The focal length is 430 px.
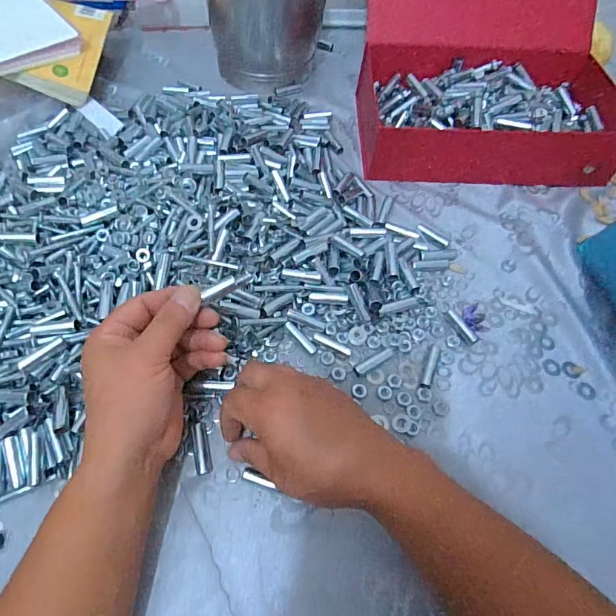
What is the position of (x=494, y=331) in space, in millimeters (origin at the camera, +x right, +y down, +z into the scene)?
(181, 21, 441)

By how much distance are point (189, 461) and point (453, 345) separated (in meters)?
0.26

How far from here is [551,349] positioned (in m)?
0.44

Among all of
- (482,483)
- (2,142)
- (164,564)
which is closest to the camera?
(164,564)

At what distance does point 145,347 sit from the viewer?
0.28 metres

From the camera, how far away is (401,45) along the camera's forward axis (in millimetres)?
571

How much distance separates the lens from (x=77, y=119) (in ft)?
1.74

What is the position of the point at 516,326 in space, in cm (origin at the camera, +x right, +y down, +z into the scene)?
(20.5, 1.7, 44.8)

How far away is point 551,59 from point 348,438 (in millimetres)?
597

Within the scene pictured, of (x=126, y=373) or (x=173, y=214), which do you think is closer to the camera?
(x=126, y=373)

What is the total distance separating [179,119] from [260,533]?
0.47m

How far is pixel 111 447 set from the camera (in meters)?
0.26

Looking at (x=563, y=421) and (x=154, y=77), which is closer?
(x=563, y=421)

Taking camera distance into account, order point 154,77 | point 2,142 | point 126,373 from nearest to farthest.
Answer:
point 126,373, point 2,142, point 154,77

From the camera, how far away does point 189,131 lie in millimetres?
505

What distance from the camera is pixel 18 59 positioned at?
0.50 m

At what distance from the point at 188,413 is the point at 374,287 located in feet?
0.69

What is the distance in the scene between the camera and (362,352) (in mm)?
411

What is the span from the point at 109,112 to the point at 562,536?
2.161 feet

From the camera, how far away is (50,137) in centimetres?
51.1

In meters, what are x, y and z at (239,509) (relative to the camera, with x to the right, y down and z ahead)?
(-0.055, 0.156, 0.338)

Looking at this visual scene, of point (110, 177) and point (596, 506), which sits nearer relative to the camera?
point (596, 506)

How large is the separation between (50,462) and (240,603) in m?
0.18
